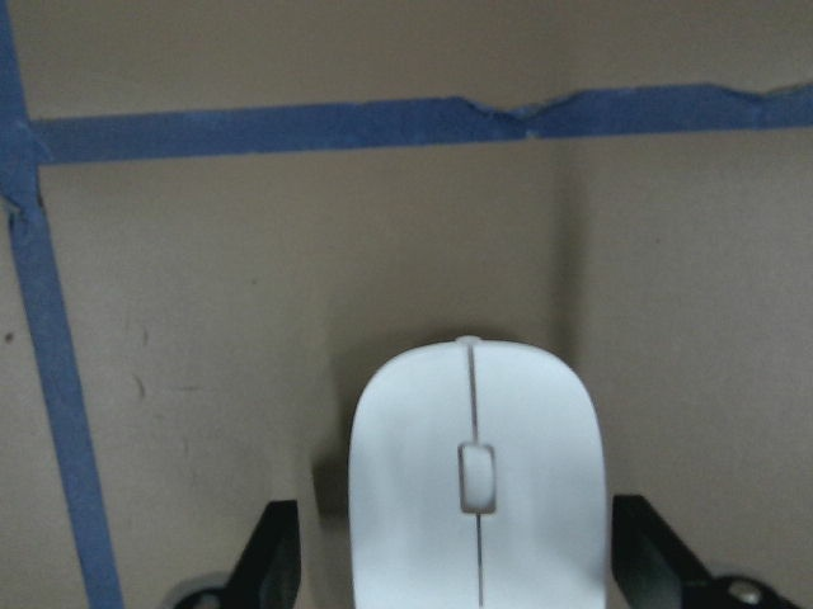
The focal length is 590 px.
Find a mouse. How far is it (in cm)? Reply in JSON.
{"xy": [478, 494], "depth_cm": 13.0}
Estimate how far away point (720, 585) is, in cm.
10.6
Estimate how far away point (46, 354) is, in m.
0.147
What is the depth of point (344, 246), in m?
0.138
